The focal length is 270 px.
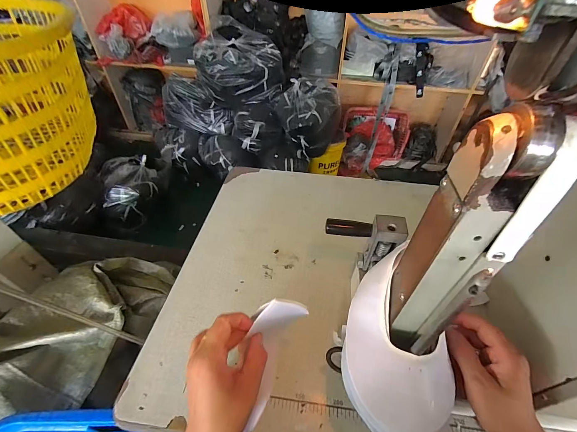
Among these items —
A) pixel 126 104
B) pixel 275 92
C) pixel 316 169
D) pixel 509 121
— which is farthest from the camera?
pixel 126 104

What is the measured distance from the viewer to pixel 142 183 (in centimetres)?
149.1

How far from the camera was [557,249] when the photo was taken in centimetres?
28.1

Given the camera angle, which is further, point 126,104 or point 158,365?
point 126,104

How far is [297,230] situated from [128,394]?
1.190ft

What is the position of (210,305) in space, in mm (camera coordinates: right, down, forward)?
(-125, 145, 435)

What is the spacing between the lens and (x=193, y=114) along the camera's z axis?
5.738 ft

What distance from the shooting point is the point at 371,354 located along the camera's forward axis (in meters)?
0.269

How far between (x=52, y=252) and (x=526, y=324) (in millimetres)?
1463

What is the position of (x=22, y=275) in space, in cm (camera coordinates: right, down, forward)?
(-77.4, 17.3, 79.5)

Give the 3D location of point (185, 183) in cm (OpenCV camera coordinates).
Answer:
(-71.1, -22.4, 188.1)

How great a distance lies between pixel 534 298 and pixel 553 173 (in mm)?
241

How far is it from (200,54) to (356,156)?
118.9 cm

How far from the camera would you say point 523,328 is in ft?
1.031

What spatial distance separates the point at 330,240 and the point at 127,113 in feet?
7.756

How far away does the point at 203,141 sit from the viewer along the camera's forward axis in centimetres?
177.7

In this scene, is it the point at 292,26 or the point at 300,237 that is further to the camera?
the point at 292,26

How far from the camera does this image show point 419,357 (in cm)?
25.6

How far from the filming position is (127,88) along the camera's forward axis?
2.126 m

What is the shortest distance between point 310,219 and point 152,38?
2.012 m

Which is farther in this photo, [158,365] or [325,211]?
[325,211]

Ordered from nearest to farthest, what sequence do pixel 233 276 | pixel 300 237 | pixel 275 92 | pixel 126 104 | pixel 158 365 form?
pixel 158 365, pixel 233 276, pixel 300 237, pixel 275 92, pixel 126 104

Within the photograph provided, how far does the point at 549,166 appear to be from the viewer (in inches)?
5.46
